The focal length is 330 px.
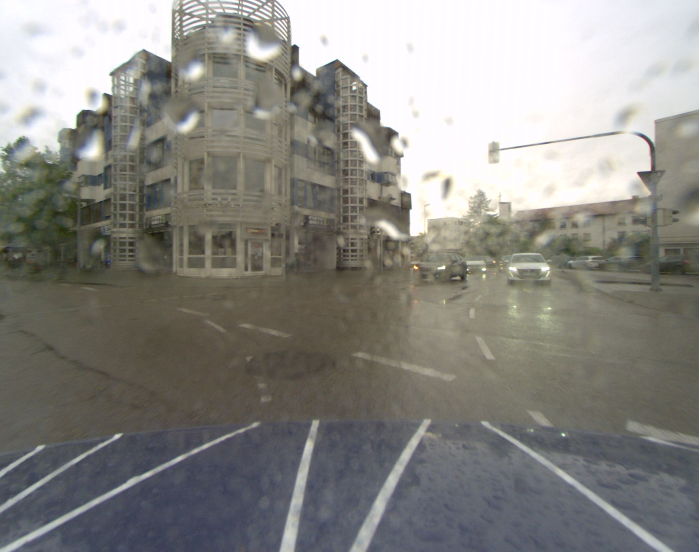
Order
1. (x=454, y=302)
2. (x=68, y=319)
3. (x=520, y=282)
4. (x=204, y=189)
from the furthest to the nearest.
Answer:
(x=204, y=189) → (x=520, y=282) → (x=454, y=302) → (x=68, y=319)

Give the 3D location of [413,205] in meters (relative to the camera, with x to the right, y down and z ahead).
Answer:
(7.46, -8.67, 40.65)

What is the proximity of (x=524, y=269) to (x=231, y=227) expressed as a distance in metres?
15.5

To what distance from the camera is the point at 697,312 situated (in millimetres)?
8356

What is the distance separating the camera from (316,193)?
27.4 metres

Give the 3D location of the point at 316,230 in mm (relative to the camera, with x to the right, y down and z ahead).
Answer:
(-2828, -3674, 25894)

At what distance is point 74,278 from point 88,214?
2076cm

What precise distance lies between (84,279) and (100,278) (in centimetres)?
133

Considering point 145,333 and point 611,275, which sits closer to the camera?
point 145,333

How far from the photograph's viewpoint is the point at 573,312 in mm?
8788

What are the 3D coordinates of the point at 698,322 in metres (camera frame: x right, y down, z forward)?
(7.19, 0.93, 7.75)

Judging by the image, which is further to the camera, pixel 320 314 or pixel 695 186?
pixel 695 186

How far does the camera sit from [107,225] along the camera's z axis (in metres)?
29.7

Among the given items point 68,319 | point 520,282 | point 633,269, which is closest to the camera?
point 68,319

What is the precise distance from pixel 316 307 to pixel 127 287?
433 inches

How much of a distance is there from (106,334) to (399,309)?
6871 millimetres

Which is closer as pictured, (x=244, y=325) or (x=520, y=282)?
(x=244, y=325)

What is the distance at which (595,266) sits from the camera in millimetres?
36757

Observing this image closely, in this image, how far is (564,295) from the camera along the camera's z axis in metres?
11.5

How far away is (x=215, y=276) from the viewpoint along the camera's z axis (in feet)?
61.4

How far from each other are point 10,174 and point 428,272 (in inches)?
1687

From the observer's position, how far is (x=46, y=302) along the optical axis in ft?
34.1

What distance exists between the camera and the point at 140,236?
24.8m
